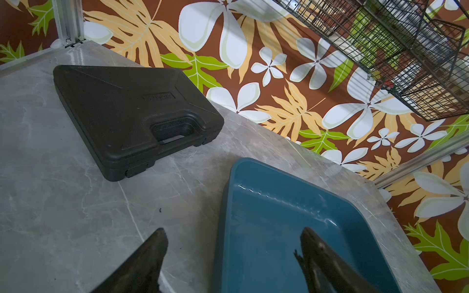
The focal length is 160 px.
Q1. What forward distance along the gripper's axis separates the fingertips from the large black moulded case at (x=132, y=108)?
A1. About 19.7 cm.

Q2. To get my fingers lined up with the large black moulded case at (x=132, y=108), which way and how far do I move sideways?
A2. It comes to 16.1 cm to the left.

